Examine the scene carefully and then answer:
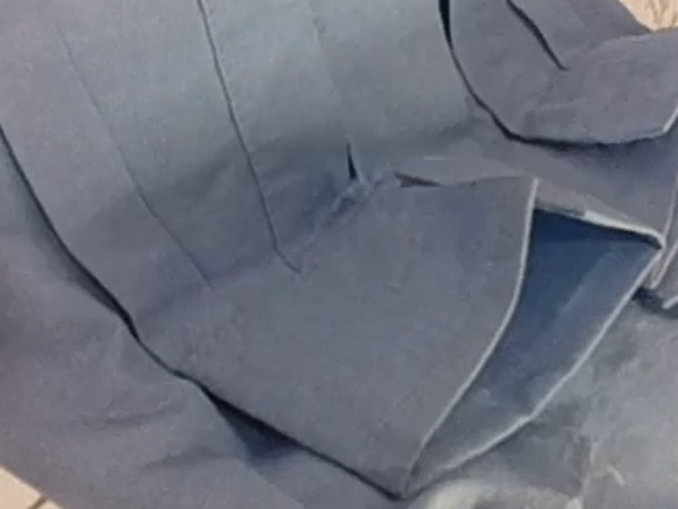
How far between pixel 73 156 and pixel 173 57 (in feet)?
0.11

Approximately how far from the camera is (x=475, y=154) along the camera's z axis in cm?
20.4

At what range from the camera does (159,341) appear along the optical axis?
154mm

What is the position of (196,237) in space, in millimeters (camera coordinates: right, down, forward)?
(-33, -4, 164)

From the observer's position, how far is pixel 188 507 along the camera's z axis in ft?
0.38

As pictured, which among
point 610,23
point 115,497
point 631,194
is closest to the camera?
point 115,497

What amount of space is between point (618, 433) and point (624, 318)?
0.03 meters

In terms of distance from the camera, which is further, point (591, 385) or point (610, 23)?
point (610, 23)

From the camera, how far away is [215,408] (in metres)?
0.15

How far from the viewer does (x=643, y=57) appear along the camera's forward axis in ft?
0.65

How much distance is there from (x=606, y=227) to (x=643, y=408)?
0.149 feet

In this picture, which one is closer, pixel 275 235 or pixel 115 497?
pixel 115 497

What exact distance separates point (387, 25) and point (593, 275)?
0.302ft

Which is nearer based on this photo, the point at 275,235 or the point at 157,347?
the point at 157,347

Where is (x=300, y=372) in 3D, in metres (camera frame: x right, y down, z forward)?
(-0.008, 0.024, 0.143)

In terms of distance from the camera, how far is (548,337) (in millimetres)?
148

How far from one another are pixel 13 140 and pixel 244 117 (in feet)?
0.18

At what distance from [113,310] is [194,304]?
0.02 m

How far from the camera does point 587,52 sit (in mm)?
220

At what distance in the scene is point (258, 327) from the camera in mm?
157

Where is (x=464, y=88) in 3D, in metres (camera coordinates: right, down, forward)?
(0.038, -0.051, 0.211)

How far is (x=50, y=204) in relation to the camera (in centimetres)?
14.3

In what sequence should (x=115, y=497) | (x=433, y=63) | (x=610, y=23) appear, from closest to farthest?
(x=115, y=497)
(x=433, y=63)
(x=610, y=23)
